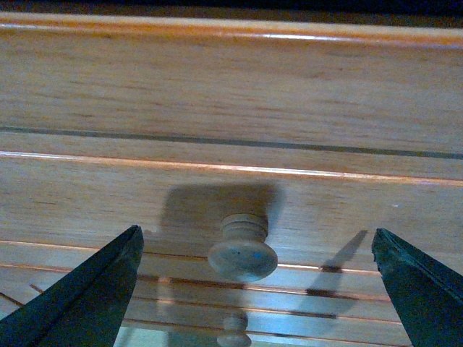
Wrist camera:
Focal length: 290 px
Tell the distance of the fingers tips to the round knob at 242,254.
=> around 9 mm
